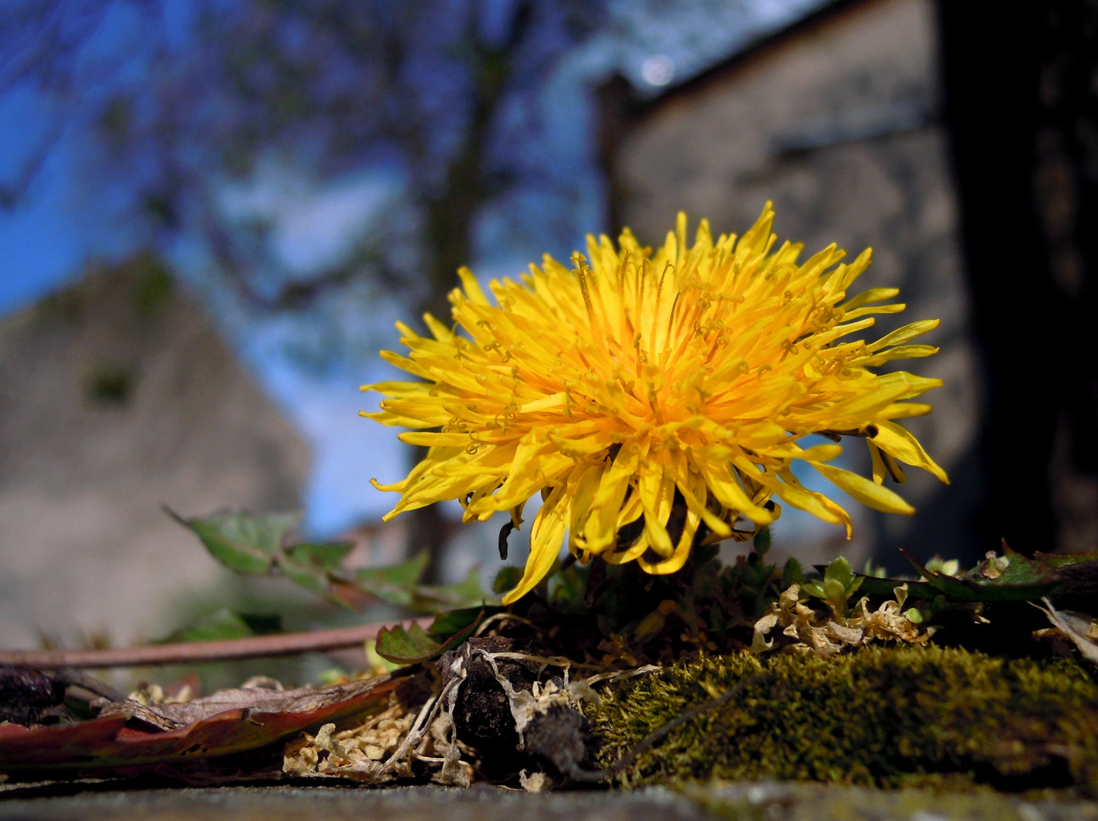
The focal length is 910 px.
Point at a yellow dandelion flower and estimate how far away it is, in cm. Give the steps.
Position in the image: (656, 397)
Edge pixels: (362, 414), (938, 379)
Size in the image = √((938 − 362)² + (414 − 379)²) = 577 px
Physical size ≈ 3.9 cm
Depth = focal length × physical size / size in the image = 910 × 3.9 / 577 = 6.2 cm
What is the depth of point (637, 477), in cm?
5.8
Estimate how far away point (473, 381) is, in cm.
6.5
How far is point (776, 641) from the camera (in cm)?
6.0
